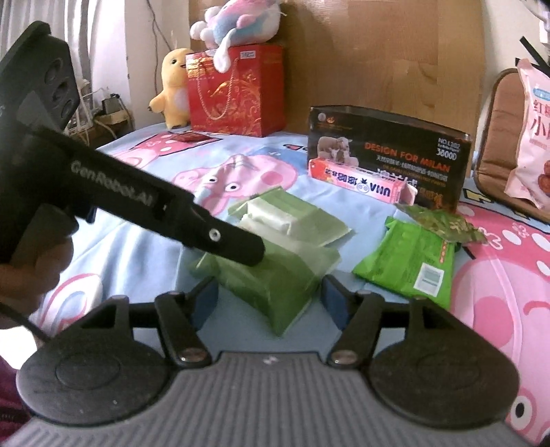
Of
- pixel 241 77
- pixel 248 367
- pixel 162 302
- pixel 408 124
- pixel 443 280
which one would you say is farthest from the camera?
pixel 241 77

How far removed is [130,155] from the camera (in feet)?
1.417

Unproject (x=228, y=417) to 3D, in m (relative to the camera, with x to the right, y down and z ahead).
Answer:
(-0.008, 0.037, 0.037)

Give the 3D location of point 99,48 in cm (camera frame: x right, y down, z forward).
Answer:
(-66.6, -67.8, 65.3)

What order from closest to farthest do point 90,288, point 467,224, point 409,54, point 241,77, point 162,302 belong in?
point 162,302, point 90,288, point 467,224, point 409,54, point 241,77

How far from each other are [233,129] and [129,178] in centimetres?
47.9

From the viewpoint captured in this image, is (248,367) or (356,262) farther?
(356,262)

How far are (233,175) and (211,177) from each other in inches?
1.16

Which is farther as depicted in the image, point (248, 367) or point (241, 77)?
point (241, 77)

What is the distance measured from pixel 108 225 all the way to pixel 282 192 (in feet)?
0.619

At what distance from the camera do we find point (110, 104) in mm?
641

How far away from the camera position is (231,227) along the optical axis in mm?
131

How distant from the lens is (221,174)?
1.038ft

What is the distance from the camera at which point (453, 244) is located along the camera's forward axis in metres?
0.163

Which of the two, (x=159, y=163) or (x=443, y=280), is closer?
(x=443, y=280)

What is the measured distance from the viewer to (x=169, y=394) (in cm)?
4.2

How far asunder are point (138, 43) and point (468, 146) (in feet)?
2.910

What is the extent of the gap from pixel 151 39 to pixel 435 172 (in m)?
0.873

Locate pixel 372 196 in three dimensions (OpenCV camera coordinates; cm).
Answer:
(11.3, -2.8, 26.6)

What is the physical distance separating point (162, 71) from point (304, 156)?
46.9 cm

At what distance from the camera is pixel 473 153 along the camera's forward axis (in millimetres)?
366

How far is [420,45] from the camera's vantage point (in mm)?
318

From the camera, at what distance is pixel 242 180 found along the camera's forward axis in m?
0.309
